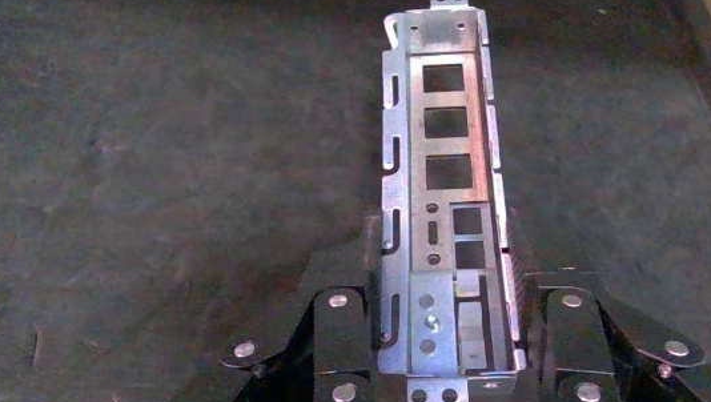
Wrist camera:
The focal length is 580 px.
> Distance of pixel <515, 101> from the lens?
The depth of pixel <515, 101> is 10.3 inches.
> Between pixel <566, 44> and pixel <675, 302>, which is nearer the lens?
Between pixel <675, 302> and pixel <566, 44>, the one closer to the camera is pixel <675, 302>.
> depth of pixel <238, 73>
The range from the camera to pixel <238, 73> is 9.1 inches.
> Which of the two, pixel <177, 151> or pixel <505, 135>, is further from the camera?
Comparing pixel <505, 135> and pixel <177, 151>, the more distant object is pixel <505, 135>.
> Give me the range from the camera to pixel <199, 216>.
Pixel <199, 216> has a depth from the camera of 7.9 inches.
